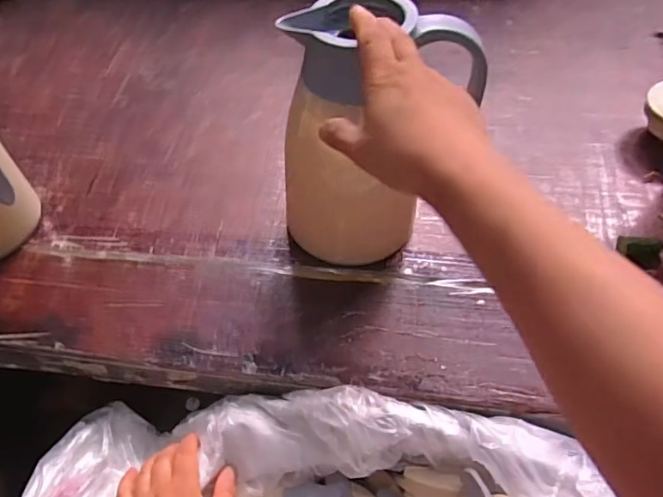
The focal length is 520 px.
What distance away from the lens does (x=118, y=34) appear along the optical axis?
0.838 m

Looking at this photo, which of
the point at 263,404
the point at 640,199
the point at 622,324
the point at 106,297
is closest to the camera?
the point at 622,324

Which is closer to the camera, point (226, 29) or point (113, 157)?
point (113, 157)

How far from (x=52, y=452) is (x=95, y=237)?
250 millimetres

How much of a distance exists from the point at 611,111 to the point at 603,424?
58.3 centimetres

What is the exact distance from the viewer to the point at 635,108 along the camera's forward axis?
0.719 metres

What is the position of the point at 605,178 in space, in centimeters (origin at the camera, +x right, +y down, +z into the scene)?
(30.5, -7.4, 65.0)

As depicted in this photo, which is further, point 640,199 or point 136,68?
point 136,68

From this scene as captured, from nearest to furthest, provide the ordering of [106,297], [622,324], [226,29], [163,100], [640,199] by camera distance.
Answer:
1. [622,324]
2. [106,297]
3. [640,199]
4. [163,100]
5. [226,29]

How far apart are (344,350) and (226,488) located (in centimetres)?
17.1

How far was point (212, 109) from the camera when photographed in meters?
0.725

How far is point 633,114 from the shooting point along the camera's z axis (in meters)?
0.712

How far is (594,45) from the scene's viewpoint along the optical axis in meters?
0.827

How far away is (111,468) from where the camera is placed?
478mm

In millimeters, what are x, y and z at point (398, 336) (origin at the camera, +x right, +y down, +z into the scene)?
(62, 90, 521)

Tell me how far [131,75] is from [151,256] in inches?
13.73

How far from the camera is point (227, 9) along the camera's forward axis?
0.855 metres

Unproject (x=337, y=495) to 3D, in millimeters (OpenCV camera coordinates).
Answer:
(3, 234, 470)

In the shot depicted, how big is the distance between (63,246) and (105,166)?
0.132 m

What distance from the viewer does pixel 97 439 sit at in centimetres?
49.3

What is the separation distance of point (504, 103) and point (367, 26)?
414 mm

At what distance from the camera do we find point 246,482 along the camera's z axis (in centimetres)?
45.7

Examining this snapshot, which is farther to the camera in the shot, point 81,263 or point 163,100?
point 163,100
